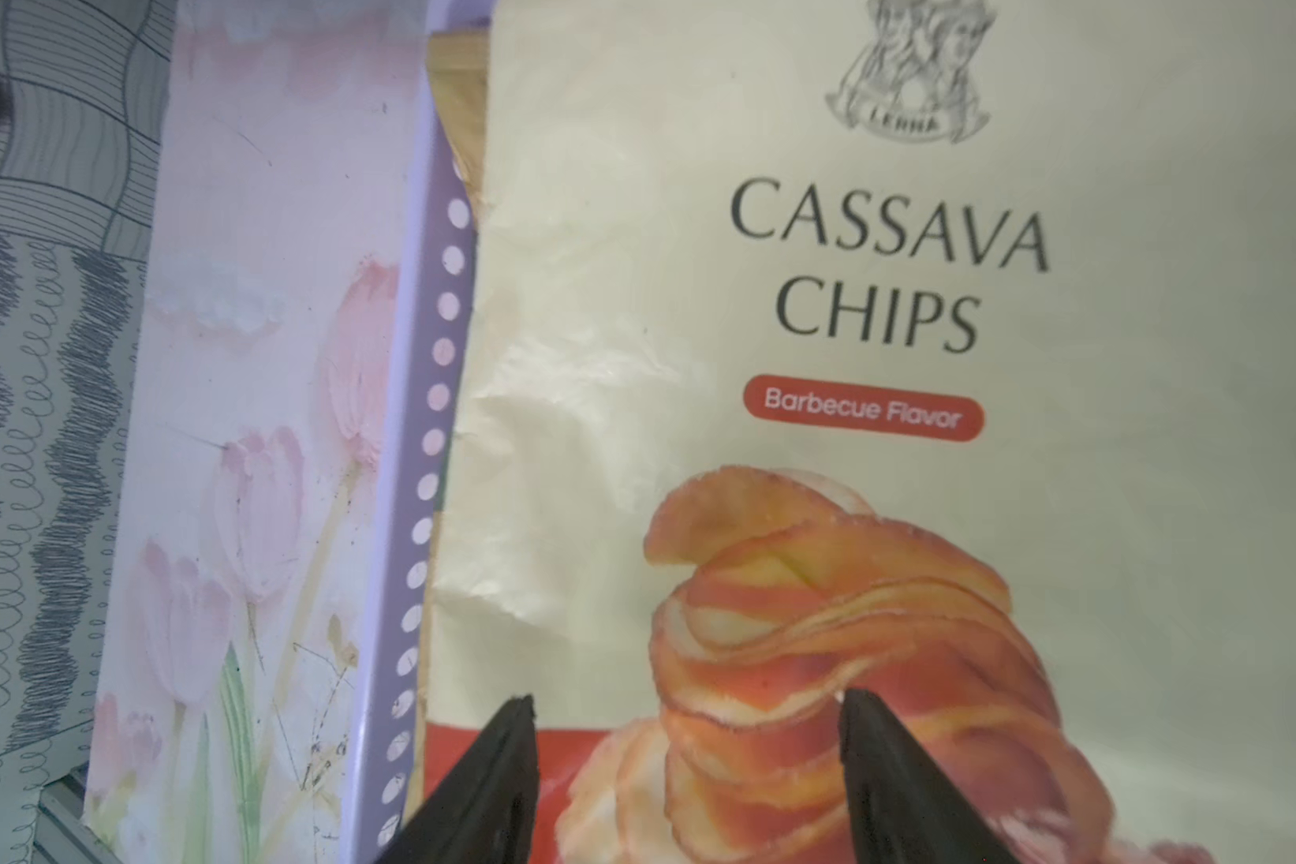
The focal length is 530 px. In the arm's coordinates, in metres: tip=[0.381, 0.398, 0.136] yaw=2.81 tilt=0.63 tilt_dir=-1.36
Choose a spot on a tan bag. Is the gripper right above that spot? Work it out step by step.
Tan bag: pixel (957, 383)
Spot straight below the gripper: (795, 582)
Error right in the picture ≈ 0.049 m
Error up in the picture ≈ 0.060 m
Picture right, in the arm's axes = (cos(yaw), sin(yaw)) = (cos(2.81), sin(2.81)) = (-0.946, 0.326)
Picture up, in the arm's axes = (-sin(yaw), cos(yaw)) = (-0.326, -0.946)
Move = error right · picture right + error up · picture up = 0.049 · (-0.946, 0.326) + 0.060 · (-0.326, -0.946) = (-0.066, -0.041) m
Goal = tip + move = (0.381, 0.398) + (-0.066, -0.041) = (0.315, 0.357) m
Distance to move = √((-0.066)² + (-0.041)²) = 0.078 m
Lined up (within 0.02 m)? 0.078 ≥ 0.02, so no
